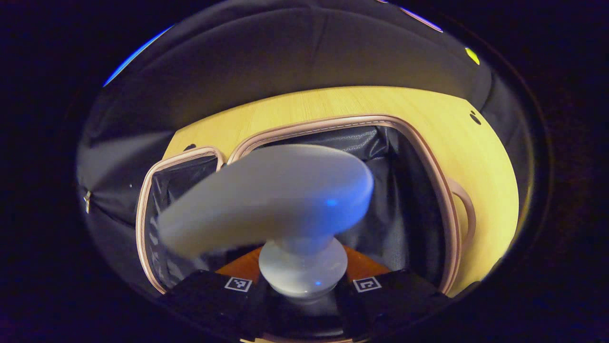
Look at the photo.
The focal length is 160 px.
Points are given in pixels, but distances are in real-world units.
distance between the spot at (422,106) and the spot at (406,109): 8.3 cm
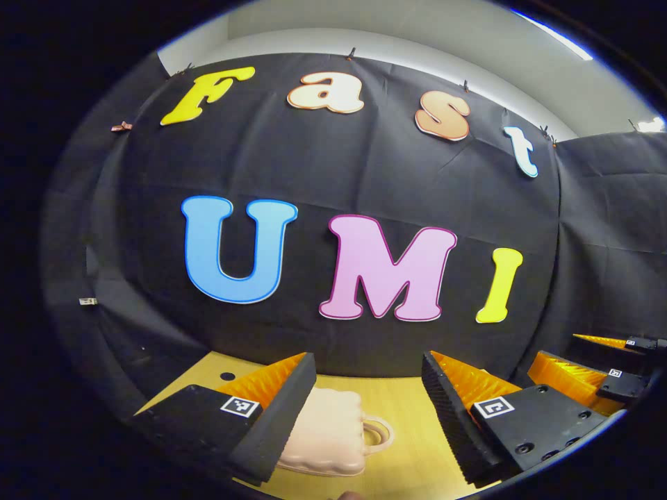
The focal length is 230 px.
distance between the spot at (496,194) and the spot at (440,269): 32.3 cm
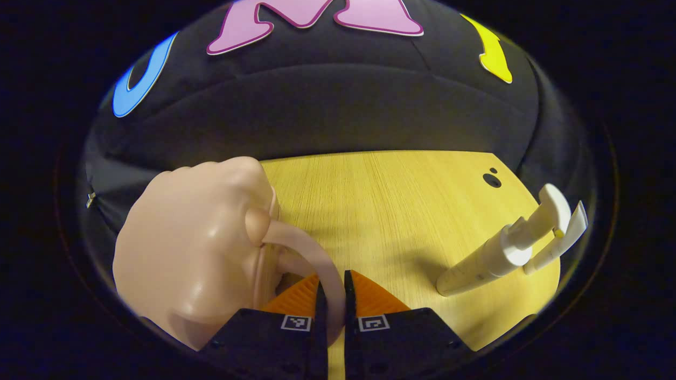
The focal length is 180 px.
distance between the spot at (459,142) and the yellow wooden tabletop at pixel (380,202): 29.6 cm
